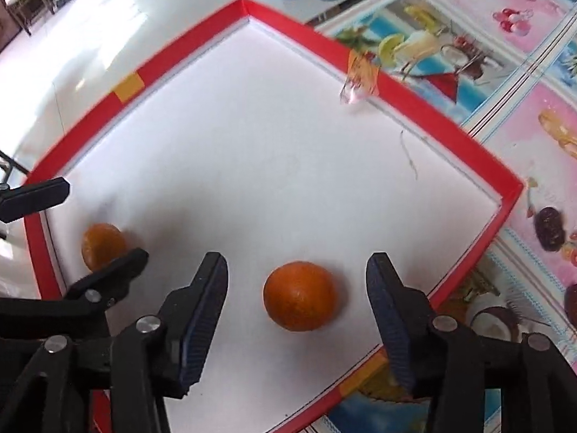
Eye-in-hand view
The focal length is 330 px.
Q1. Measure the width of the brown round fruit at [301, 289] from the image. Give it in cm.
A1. Approx. 3.4 cm

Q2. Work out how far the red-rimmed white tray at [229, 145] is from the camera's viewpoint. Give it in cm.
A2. Approx. 21.8 cm

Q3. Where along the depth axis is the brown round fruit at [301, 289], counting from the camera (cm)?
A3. Approx. 14.0 cm

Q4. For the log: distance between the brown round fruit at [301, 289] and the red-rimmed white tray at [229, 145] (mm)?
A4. Approx. 114 mm

